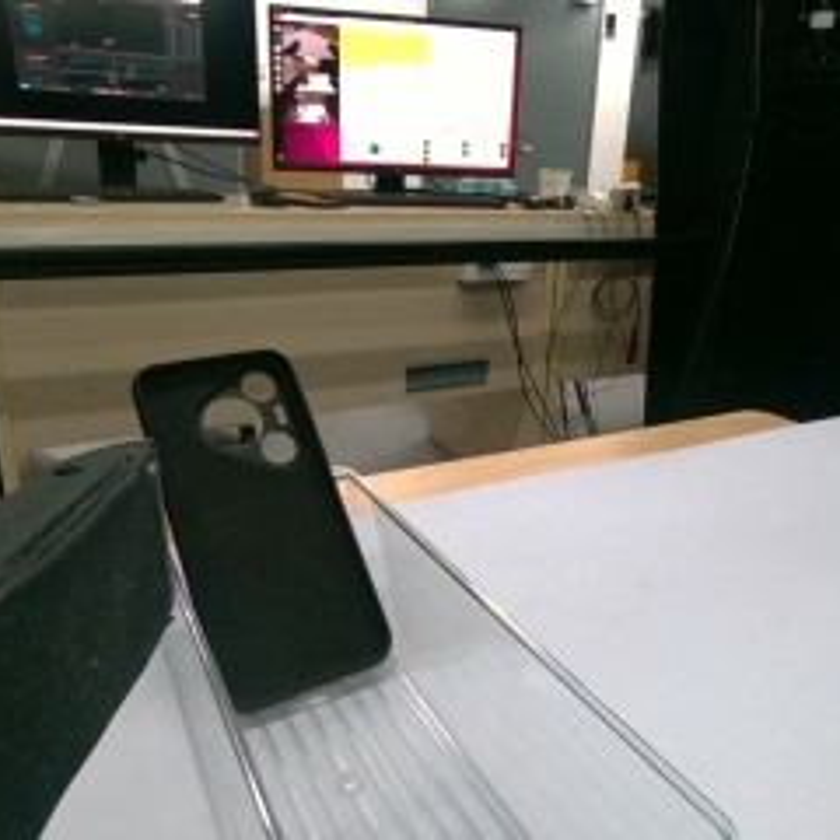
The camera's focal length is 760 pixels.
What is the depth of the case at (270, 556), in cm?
36.2
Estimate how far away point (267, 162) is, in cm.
186.1
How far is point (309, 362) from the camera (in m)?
1.591
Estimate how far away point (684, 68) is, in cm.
148.7
